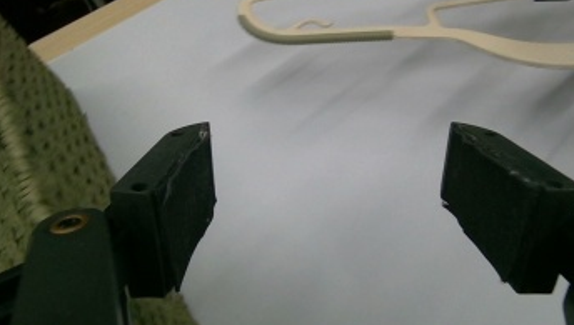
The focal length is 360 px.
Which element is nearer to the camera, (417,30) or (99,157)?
(417,30)

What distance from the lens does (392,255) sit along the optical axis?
0.214 metres

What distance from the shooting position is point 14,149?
146 mm

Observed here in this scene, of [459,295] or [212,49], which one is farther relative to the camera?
[212,49]

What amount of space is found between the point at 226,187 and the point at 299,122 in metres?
0.076

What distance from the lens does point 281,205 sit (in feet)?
0.809

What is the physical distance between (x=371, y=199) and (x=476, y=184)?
149 millimetres

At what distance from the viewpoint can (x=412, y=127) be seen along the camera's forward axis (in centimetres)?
26.2

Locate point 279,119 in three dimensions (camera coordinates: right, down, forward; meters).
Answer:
(-0.006, -0.035, 0.290)

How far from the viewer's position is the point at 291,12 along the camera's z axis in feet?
1.211

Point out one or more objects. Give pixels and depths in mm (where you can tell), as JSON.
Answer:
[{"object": "basket", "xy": [27, 155], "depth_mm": 146}, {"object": "hanger", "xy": [489, 40]}]

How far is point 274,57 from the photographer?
1.093 ft

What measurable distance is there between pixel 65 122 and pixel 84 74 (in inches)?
6.13

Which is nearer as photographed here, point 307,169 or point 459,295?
point 459,295

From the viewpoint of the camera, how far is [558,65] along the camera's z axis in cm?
19.1

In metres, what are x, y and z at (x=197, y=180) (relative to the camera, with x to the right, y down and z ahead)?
(-0.023, 0.005, 0.094)

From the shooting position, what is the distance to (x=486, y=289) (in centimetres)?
19.4

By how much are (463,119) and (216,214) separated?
0.190 metres
